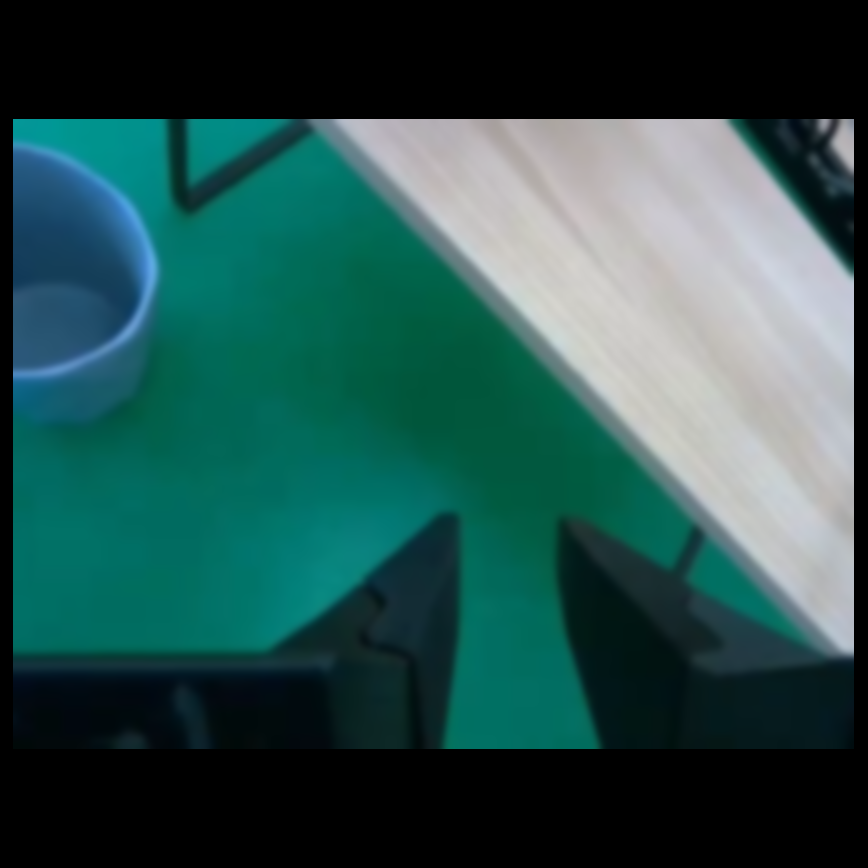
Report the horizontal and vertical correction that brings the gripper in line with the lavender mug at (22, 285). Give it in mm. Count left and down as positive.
+217, -33
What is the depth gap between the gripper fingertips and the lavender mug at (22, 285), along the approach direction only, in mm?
177
